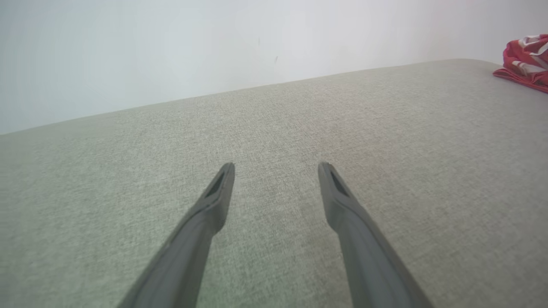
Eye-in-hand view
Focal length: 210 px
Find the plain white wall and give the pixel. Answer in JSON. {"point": [171, 42]}
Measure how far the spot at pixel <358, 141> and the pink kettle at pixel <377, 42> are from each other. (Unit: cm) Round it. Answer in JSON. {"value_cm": null}
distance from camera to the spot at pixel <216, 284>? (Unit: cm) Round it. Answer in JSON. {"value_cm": 10}
